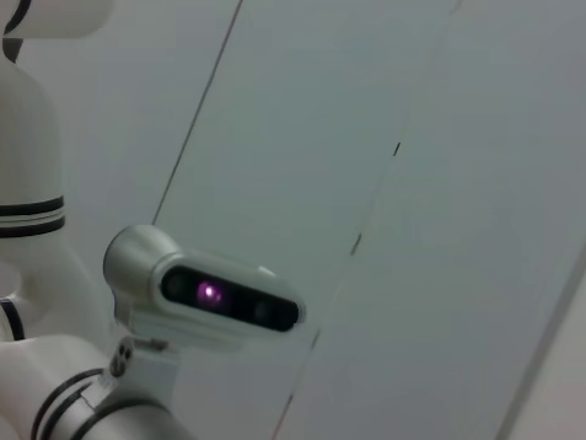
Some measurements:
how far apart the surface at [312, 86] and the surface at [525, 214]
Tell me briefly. My estimate is 0.4 m.
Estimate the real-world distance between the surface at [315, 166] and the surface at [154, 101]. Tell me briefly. Straight line: 0.3 m.
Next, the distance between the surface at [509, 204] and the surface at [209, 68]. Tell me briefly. Close to 0.6 m.
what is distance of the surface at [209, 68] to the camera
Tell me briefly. Its depth is about 1.3 m.
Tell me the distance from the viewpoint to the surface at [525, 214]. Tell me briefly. Roughly 1.2 m from the viewpoint.
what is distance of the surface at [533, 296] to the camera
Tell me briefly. Looks like 1.2 m.
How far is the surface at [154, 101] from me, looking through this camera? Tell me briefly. The surface at [154, 101] sits about 1.3 m away.
